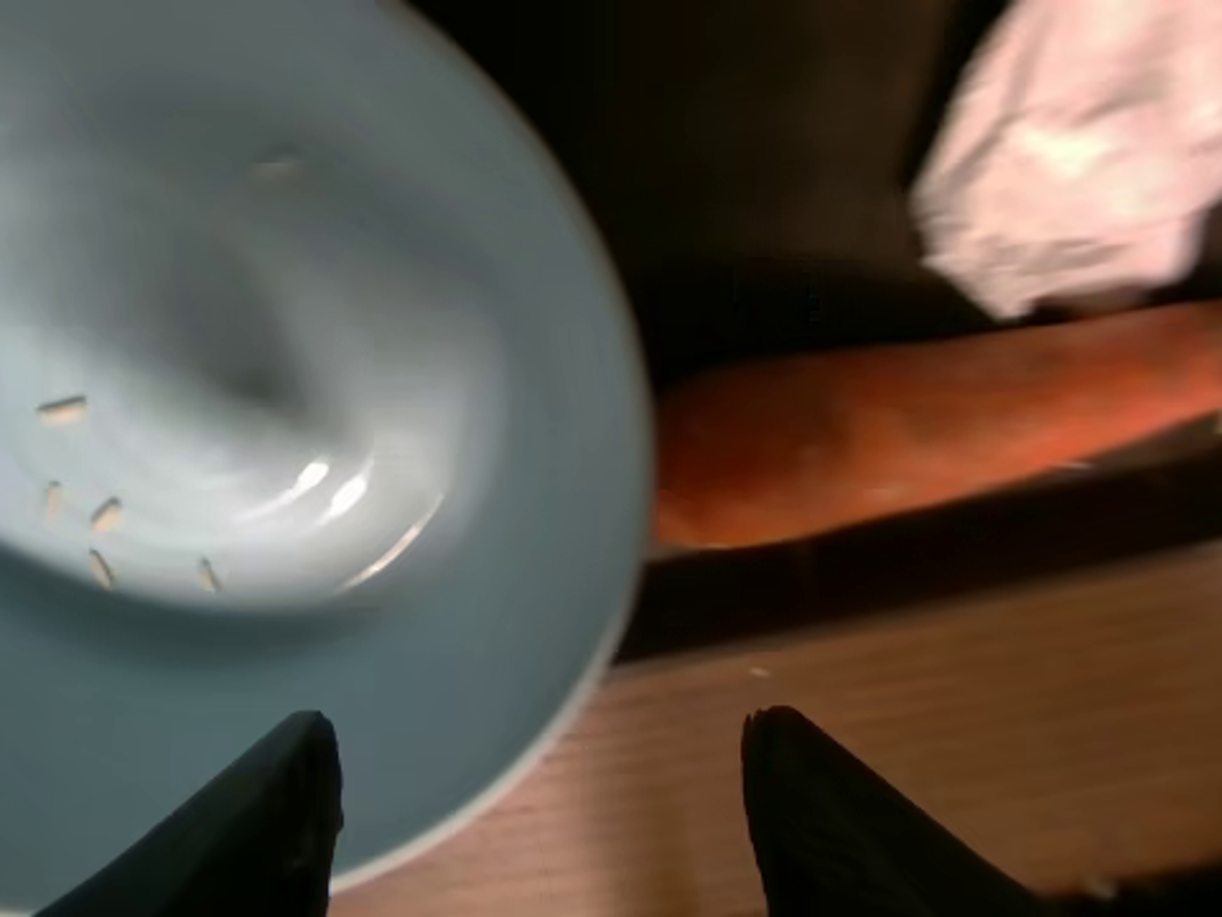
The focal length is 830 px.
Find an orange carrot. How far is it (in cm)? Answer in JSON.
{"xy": [810, 444], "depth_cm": 12.0}
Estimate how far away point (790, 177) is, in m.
0.133
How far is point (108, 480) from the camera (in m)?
0.129
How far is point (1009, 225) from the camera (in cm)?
13.0
